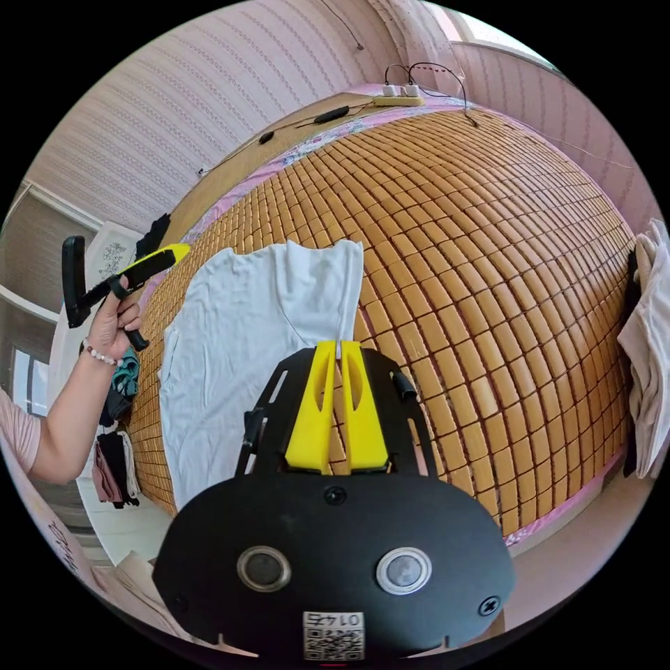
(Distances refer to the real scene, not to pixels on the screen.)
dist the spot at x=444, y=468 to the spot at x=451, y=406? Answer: 2.5 in
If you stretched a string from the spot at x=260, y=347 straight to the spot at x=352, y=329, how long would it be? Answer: 5.4 in
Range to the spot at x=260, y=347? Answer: 10.6 in
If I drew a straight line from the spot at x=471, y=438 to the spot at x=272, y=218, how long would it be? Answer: 18.7 in
